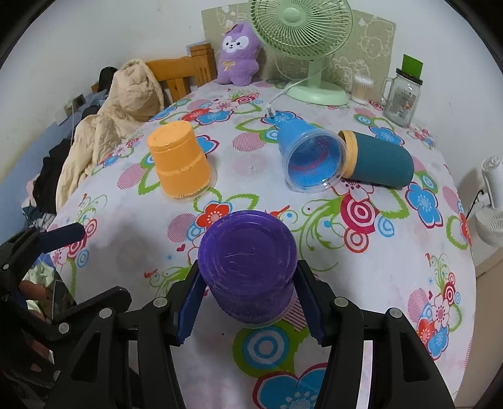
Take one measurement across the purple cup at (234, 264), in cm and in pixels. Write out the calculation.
Physical span ~ 4.9 cm
Edge pixels: (198, 261), (294, 271)
Span in pixels = sqrt((294 - 198)**2 + (271 - 261)**2) = 97 px
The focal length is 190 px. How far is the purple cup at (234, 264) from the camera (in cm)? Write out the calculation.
Distance from the camera = focal length * physical span / span in pixels = 190 * 4.9 / 97 = 9.6 cm
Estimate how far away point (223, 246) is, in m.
0.101
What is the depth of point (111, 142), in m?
0.435
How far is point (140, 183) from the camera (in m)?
0.255
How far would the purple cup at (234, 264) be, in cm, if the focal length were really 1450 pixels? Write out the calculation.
Distance from the camera = focal length * physical span / span in pixels = 1450 * 4.9 / 97 = 73.2 cm
